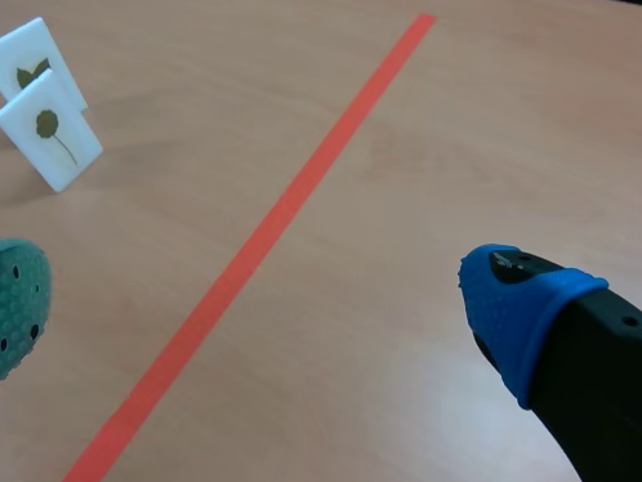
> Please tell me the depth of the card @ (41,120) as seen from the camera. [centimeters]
38.7
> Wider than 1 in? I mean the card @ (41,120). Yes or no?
yes
